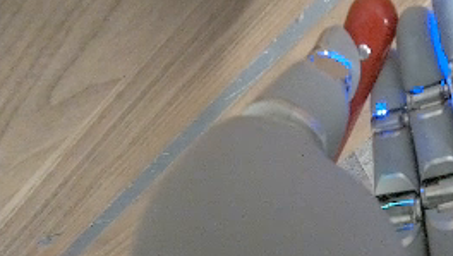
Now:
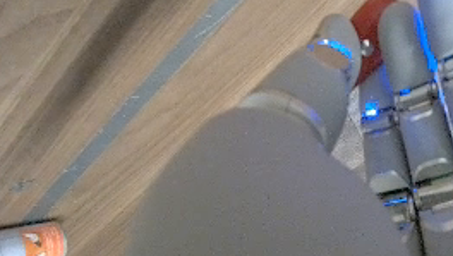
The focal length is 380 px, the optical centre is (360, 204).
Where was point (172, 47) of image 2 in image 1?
[204, 108]
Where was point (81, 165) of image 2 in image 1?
[107, 218]
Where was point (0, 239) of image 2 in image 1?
out of view
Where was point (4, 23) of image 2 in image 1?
[58, 92]
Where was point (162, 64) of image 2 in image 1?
[193, 123]
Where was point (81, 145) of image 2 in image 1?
[110, 199]
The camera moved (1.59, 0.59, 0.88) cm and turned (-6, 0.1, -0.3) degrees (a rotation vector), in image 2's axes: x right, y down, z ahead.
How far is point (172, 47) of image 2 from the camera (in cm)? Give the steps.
In image 1: (204, 108)
Lens distortion: small, but non-square pixels can throw off triangulation
Depth by eye ~ 28.2 cm
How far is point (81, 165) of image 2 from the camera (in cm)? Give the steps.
In image 1: (107, 218)
Lens distortion: small
With the camera's turn undone = (107, 218) rotated by (6, -0.1, 0.3) degrees = (106, 177)
Disparity in x = 106 - 81 = 25 px
Pixels from centre = 106 - 360 = -254 px
Depth = (focal length * move right - pixels from centre * move ahead) / disparity = (380 * 1.59 - (-254) * 0.88) / 25 = (604.2 - (-223.52)) / 25 = 827.72 / 25 = 33.1 cm
